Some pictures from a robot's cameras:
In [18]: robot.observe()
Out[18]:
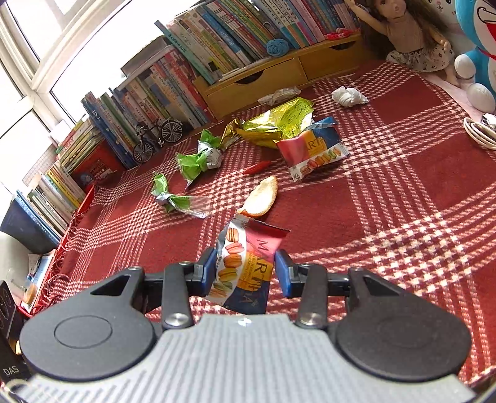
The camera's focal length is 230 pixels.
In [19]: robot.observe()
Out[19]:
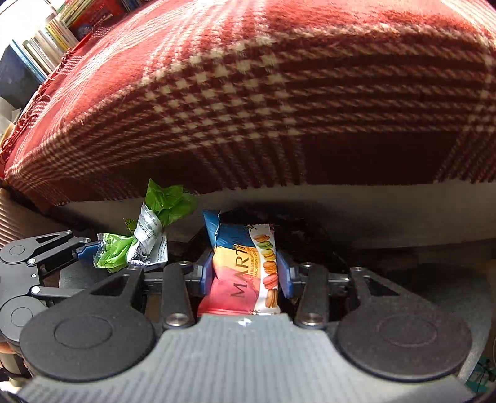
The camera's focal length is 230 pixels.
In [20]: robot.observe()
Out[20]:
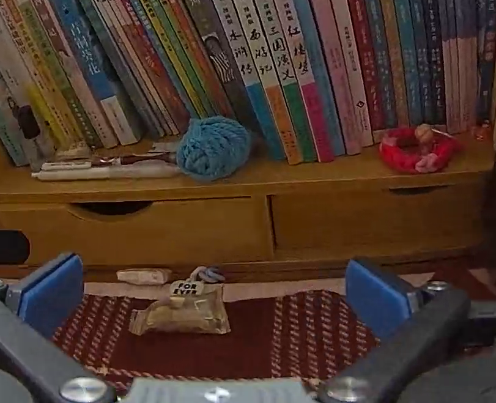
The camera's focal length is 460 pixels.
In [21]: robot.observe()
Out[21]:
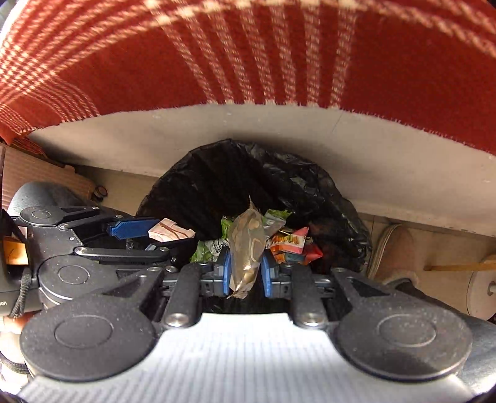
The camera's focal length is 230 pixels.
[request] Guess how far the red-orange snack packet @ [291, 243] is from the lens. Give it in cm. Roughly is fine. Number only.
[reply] 35
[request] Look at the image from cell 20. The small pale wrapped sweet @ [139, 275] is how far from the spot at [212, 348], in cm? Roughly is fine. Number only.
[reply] 10
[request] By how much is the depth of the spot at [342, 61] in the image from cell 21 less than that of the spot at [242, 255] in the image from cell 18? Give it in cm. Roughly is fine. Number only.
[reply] 5
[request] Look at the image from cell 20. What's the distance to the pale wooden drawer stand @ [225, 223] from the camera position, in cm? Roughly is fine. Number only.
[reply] 36
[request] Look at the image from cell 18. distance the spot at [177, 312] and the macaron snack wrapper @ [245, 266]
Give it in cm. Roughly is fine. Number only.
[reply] 8
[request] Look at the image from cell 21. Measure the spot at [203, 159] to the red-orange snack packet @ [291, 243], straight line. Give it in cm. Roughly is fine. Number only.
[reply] 18
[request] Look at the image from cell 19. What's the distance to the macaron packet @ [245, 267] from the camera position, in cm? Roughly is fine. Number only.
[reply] 12
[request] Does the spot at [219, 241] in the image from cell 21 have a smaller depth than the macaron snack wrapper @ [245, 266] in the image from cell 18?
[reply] no
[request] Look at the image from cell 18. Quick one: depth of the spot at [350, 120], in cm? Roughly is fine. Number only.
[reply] 32
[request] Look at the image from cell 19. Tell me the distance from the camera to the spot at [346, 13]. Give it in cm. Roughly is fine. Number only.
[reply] 8
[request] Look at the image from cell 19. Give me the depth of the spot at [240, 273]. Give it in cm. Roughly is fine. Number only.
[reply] 12
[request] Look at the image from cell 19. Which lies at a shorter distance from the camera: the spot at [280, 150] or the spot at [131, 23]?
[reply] spot at [280, 150]
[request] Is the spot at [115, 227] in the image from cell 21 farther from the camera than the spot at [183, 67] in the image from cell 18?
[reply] no
